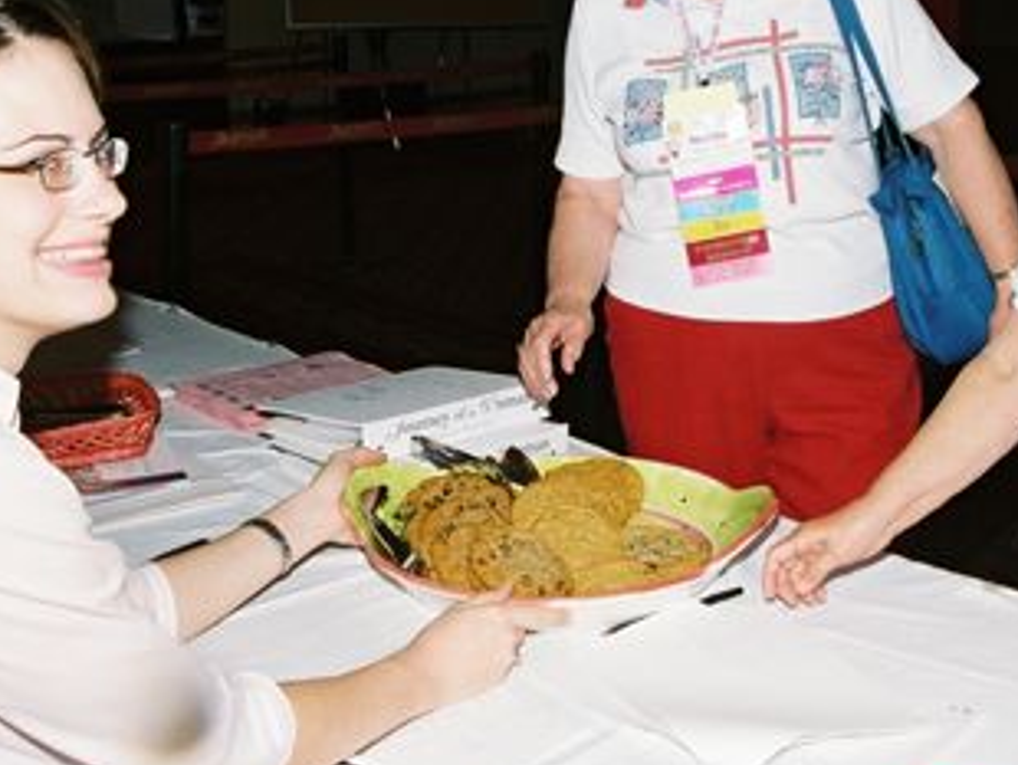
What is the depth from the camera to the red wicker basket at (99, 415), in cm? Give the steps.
Opposite edges: (22, 417), (161, 417)
Actual size parallel to the image plane ≈ 18.1 cm
Size in the image = 161 − 22 = 139 px
Focal length ≈ 1440 px
Distance from the camera = focal length × actual size / size in the image = 1440 × 18.1 / 139 = 187.5 cm
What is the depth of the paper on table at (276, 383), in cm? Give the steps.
Opposite edges: (188, 409), (383, 371)
Actual size parallel to the image plane ≈ 29.0 cm
Size in the image = √((383 − 188)² + (409 − 371)²) = 199 px
Distance from the camera = focal length × actual size / size in the image = 1440 × 29.0 / 199 = 209.8 cm
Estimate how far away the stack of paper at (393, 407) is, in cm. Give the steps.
Opposite edges: (262, 422), (547, 410)
Actual size parallel to the image plane ≈ 36.3 cm
Size in the image = √((547 − 262)² + (422 − 410)²) = 285 px
Distance from the camera = focal length × actual size / size in the image = 1440 × 36.3 / 285 = 183.4 cm
